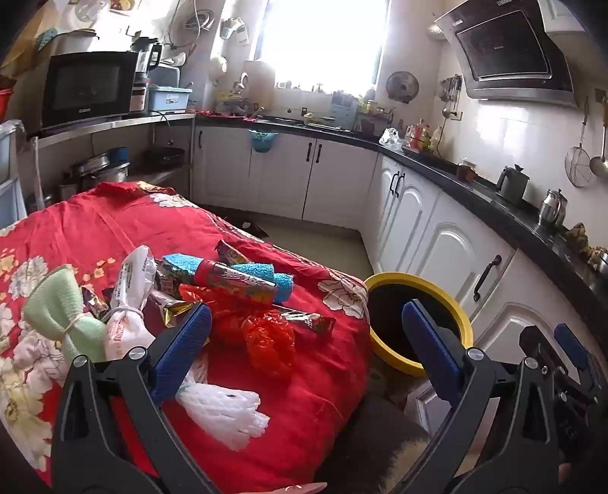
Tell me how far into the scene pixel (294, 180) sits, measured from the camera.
That's 1.54 m.
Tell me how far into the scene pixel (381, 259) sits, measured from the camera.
That's 1.17 m.
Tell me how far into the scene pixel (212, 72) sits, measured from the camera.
That's 1.42 m.
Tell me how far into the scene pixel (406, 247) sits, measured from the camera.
That's 0.90 m.
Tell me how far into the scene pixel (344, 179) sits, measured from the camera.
That's 1.51 m.
